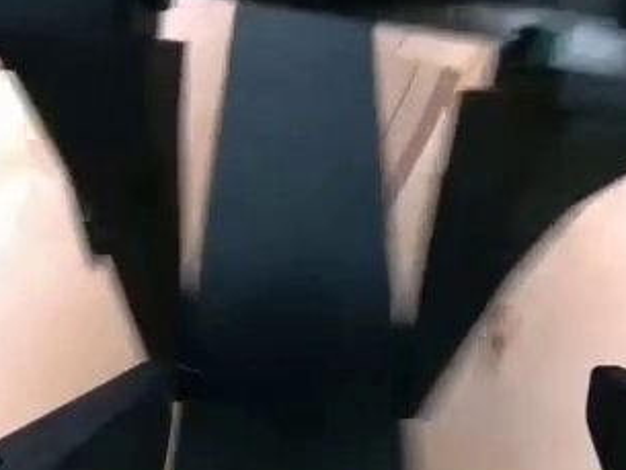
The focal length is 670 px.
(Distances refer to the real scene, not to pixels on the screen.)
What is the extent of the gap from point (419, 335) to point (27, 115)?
20.2 cm

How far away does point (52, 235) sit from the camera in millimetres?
228

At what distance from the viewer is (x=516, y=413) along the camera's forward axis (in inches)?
7.52

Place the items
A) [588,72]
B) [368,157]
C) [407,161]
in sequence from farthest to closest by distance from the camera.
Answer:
[407,161], [368,157], [588,72]

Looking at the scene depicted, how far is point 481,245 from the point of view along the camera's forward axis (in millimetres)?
125

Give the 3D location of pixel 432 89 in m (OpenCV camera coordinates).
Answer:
(0.054, -0.065, 0.303)

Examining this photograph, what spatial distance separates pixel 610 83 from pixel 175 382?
0.333 feet

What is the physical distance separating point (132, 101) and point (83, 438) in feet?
0.18

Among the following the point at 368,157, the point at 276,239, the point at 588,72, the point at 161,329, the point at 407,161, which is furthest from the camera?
the point at 407,161

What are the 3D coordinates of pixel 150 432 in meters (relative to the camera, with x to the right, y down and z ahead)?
(-0.024, 0.029, 0.096)

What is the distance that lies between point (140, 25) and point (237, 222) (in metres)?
0.07

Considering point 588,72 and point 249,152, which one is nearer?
point 588,72

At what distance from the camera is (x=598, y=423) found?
0.10 metres

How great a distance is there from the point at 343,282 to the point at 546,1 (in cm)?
8.3

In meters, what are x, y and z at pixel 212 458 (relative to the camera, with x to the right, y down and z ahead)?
(-0.021, 0.047, 0.136)

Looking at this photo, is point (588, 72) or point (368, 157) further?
point (368, 157)

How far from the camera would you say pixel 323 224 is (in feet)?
0.58

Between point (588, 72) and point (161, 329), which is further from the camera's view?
point (161, 329)

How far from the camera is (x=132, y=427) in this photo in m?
0.09

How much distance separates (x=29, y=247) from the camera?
0.22 metres

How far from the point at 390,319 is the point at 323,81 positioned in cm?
8.7

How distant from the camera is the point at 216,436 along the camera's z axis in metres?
0.14

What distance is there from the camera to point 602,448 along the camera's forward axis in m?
0.10
